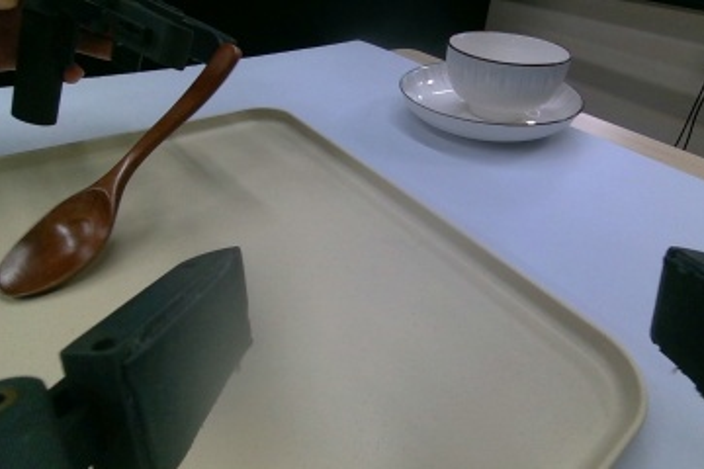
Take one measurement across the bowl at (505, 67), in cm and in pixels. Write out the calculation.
Physical span ≈ 10.0 cm
Opposite edges: (448, 70), (560, 84)
Apparent span = sqrt((560 - 448)^2 + (84 - 70)^2) = 113 px
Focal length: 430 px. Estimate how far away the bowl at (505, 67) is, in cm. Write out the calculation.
Depth = focal length * physical span / apparent span = 430 * 10.0 / 113 = 38.1 cm
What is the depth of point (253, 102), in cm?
43.9
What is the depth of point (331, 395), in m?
0.18
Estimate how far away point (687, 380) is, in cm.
20.1
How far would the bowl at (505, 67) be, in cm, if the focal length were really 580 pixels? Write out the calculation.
Depth = focal length * physical span / apparent span = 580 * 10.0 / 113 = 51.3 cm
